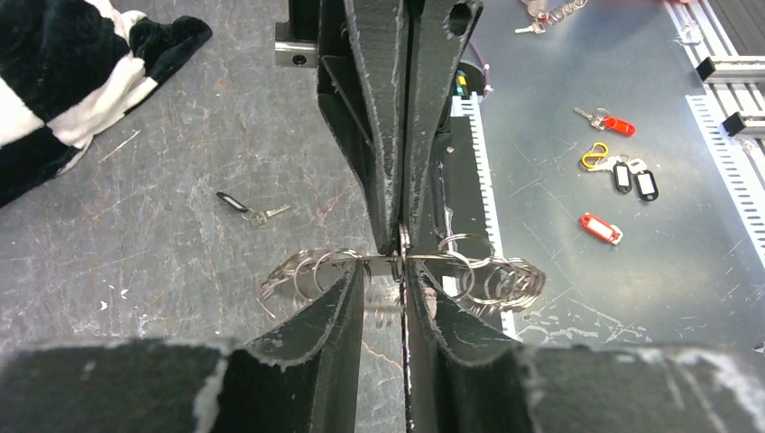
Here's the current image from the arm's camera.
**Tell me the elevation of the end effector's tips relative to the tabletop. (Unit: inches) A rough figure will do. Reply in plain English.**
I'd estimate 13 inches.

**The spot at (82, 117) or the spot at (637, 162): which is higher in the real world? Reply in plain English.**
It's the spot at (82, 117).

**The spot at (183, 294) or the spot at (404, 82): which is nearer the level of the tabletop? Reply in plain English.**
The spot at (183, 294) is lower.

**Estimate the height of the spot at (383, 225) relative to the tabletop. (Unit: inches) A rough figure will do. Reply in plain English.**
Its height is 13 inches.

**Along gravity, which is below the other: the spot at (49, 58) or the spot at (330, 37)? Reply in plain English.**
The spot at (49, 58) is lower.

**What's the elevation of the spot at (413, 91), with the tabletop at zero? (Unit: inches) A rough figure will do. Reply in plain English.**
Its height is 14 inches.

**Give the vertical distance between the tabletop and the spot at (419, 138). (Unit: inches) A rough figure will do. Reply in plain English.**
It's 14 inches up.

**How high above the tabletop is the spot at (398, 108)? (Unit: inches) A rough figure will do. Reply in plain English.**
It's 14 inches up.

